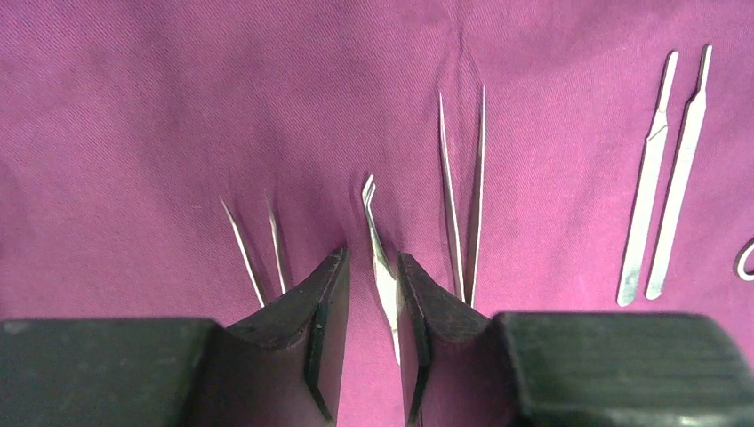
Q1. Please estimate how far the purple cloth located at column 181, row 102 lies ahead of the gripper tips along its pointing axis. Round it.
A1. 2 centimeters

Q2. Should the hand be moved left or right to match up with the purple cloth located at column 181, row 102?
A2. left

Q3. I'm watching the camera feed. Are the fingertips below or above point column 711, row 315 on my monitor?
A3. above

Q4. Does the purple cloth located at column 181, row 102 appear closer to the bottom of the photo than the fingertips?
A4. no

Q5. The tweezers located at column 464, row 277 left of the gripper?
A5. no

